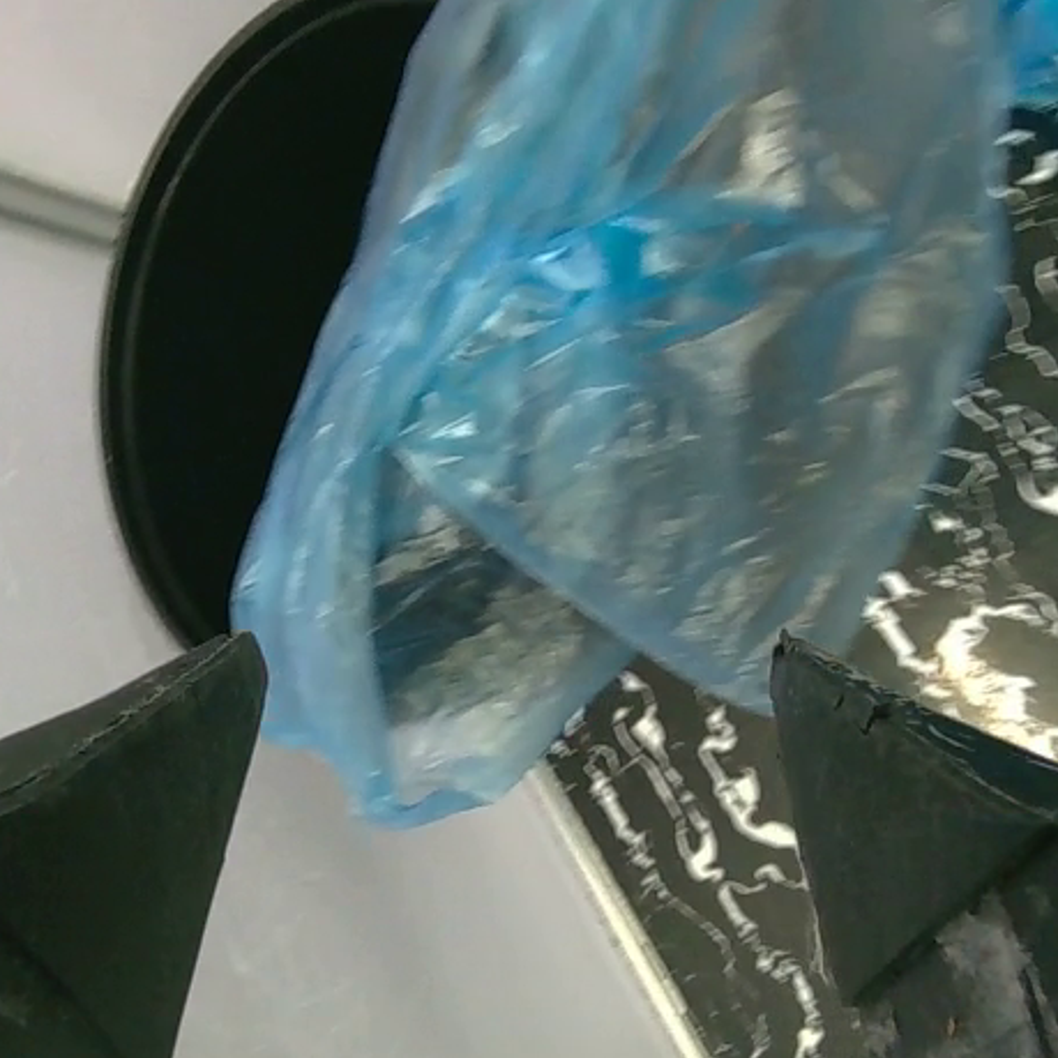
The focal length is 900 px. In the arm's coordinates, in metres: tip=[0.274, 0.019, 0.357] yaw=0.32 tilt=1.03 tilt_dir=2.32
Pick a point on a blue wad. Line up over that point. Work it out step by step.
Blue wad: at (660, 323)
Spot straight below the gripper: (693, 636)
Error right in the image ≈ -0.003 m
Error up in the image ≈ 0.071 m
Image right, in the arm's axes = (cos(yaw), sin(yaw)) = (cos(0.32), sin(0.32)) = (0.949, 0.315)
Image up, in the arm's axes = (-sin(yaw), cos(yaw)) = (-0.315, 0.949)
Move = error right · image right + error up · image up = -0.003 · (0.949, 0.315) + 0.071 · (-0.315, 0.949) = (-0.025, 0.066) m
Target = tip + move = (0.274, 0.019) + (-0.025, 0.066) = (0.249, 0.085) m
Length of the move = √((-0.025)² + 0.066²) = 0.071 m
Already lined up (within 0.02 m)? 0.071 ≥ 0.02, so no
